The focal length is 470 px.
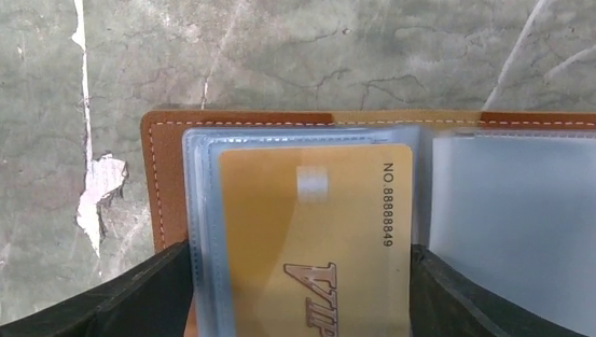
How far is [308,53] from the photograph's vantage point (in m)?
0.139

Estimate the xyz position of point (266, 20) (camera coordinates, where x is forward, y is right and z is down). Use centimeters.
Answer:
(13.8, -0.9, -4.2)

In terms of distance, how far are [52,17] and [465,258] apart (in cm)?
13.8

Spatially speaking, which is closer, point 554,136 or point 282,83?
point 554,136

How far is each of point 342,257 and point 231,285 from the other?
33mm

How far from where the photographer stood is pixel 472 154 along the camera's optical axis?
0.121m

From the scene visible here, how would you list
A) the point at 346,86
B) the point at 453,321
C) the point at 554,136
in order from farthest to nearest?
the point at 346,86 > the point at 554,136 > the point at 453,321

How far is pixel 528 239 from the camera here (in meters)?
0.123

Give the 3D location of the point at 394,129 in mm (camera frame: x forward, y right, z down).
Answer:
(123, 26, -10)

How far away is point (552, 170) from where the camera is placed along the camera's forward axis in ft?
0.389

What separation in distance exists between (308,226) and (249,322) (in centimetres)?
3.5

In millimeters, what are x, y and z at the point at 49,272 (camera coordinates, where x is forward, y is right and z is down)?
(160, -85, 36)

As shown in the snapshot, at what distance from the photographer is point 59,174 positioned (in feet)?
0.499

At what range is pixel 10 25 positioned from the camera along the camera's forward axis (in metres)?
0.143

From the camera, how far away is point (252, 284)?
132 millimetres

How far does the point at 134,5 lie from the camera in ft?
0.457

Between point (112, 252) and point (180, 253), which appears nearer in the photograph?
point (180, 253)

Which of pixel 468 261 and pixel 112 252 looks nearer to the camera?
pixel 468 261

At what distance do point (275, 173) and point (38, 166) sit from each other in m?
0.082

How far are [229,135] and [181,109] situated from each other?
28 mm

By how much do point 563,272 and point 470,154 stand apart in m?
0.042

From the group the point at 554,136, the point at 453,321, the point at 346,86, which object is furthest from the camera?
the point at 346,86

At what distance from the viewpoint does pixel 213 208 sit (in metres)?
0.128
